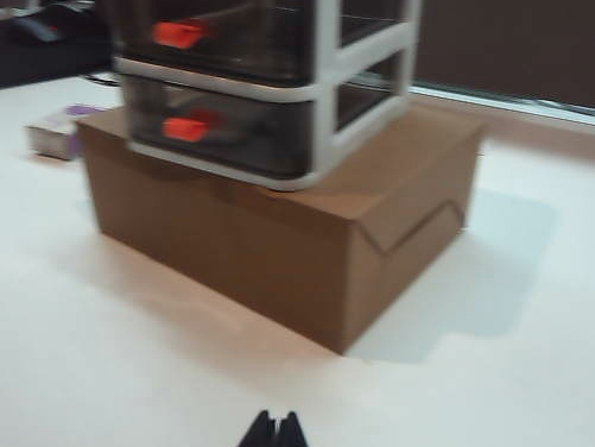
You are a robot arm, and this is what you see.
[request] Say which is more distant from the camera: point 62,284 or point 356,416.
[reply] Point 62,284.
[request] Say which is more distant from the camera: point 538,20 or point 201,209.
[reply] Point 538,20.
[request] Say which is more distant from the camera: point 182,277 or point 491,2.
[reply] Point 491,2.
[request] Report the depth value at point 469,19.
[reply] 634 millimeters.
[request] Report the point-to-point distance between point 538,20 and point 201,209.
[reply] 470 millimeters.
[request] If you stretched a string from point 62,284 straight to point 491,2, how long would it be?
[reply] 536 millimeters.
